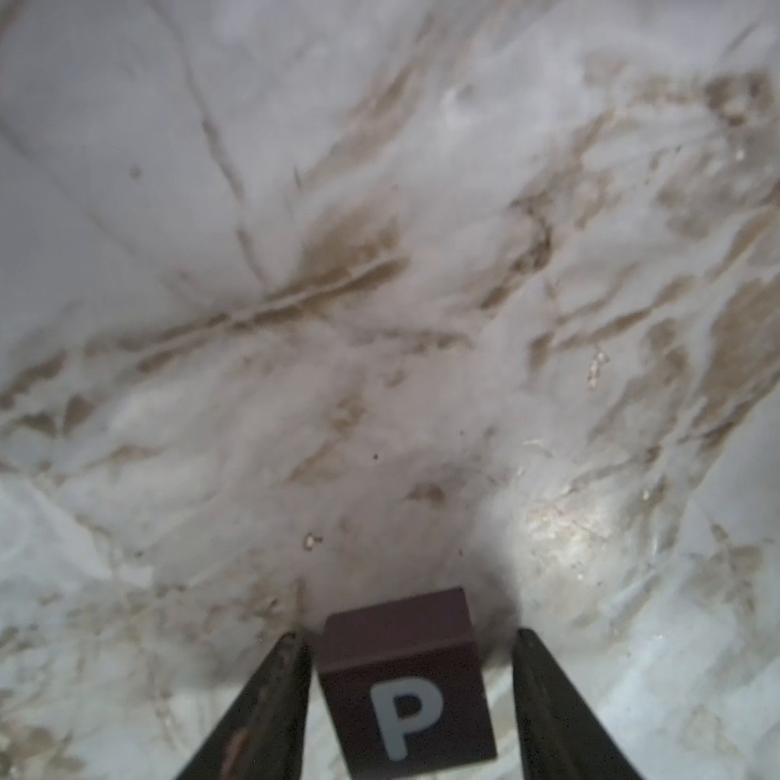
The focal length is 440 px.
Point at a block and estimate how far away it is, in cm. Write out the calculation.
Position in the image: (394, 654)
Opposite edges: (327, 705), (481, 672)
Size in the image = √((481 − 327)² + (705 − 672)²) = 157 px
Real size ≈ 3.0 cm
Depth = focal length × real size ÷ size in the image = 440 × 3.0 ÷ 157 = 8.4 cm
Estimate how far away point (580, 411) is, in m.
0.08
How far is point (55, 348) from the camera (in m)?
0.08
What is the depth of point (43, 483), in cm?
8.4
